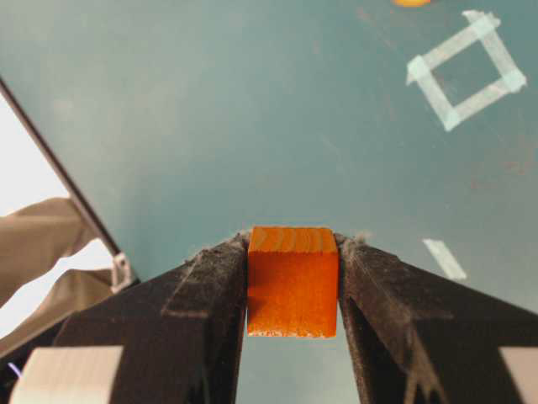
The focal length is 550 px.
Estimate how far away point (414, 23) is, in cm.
41.3
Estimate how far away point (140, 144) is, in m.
0.48
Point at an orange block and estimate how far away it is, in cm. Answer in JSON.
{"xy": [293, 282], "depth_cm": 13.4}
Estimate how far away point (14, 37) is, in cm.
47.0
